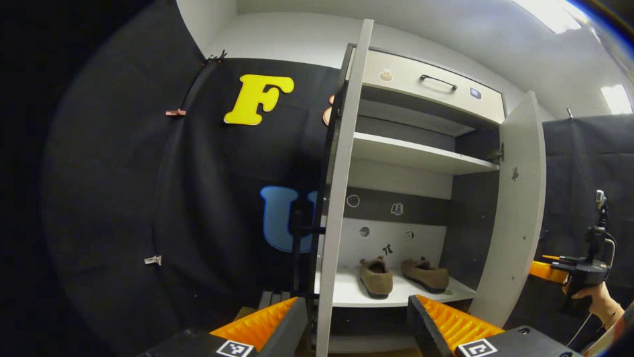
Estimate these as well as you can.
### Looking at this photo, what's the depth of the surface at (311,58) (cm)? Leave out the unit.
106.0

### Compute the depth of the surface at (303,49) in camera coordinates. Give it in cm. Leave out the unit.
106.1

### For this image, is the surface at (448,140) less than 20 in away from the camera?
no

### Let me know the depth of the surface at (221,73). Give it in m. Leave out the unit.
0.951

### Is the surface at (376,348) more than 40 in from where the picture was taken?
no

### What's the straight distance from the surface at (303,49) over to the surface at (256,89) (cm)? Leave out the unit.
41.8

